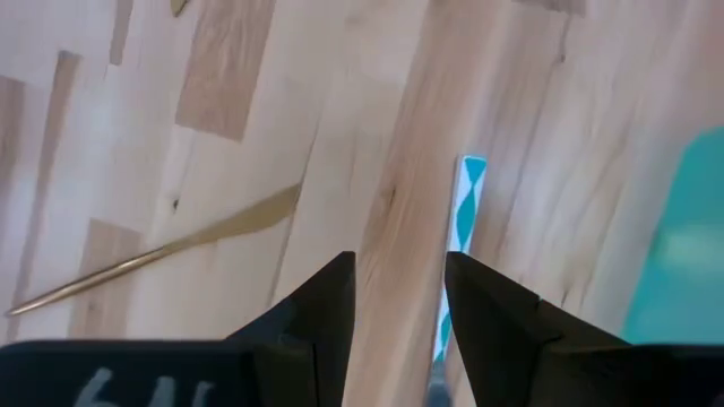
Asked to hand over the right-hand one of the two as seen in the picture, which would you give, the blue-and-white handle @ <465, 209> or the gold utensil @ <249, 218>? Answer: The blue-and-white handle
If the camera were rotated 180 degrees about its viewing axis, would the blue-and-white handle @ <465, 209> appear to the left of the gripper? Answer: Yes
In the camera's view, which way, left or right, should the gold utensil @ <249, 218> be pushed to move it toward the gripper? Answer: Right
